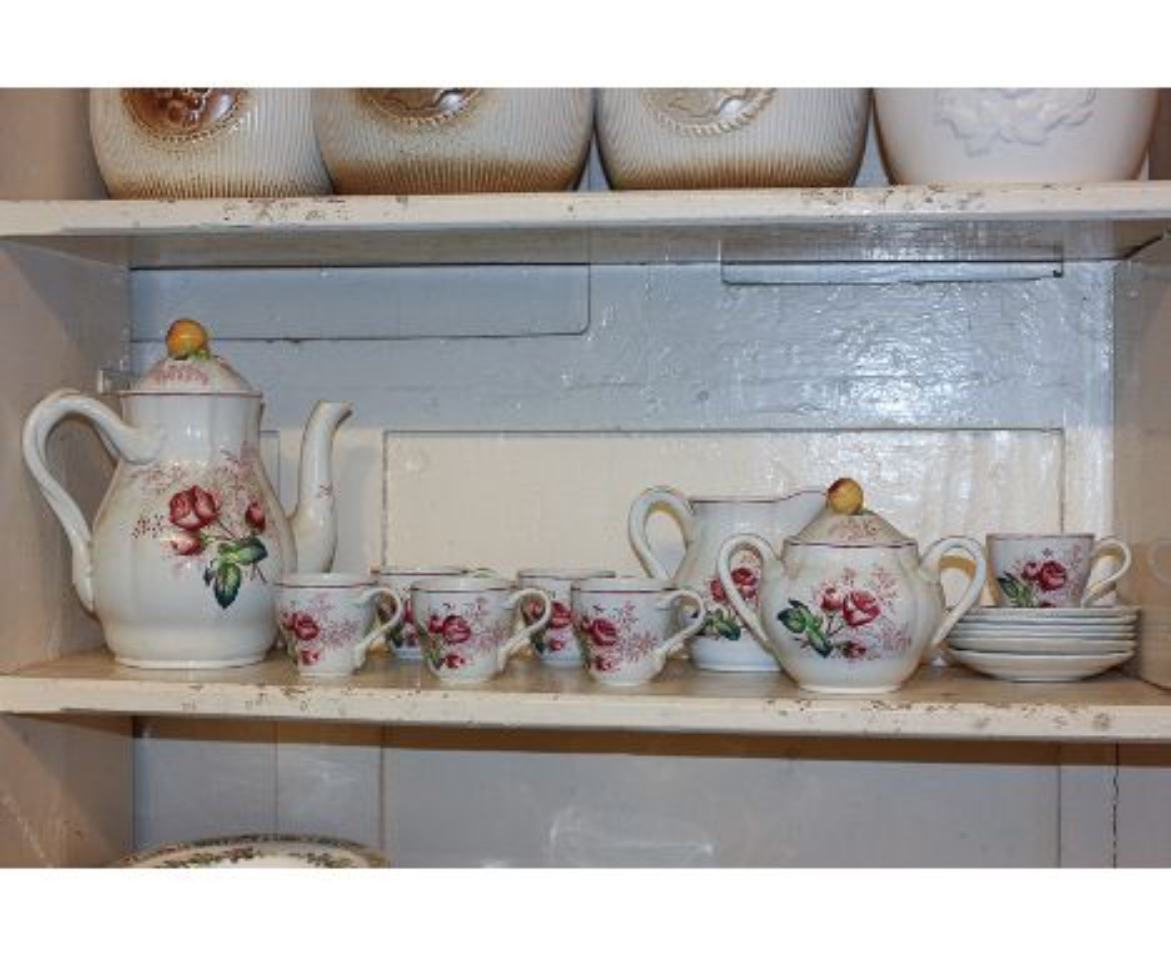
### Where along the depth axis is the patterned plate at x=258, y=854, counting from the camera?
5.5 ft

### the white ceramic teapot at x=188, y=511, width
0.7 ft

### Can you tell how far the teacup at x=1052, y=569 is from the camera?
5.3 ft

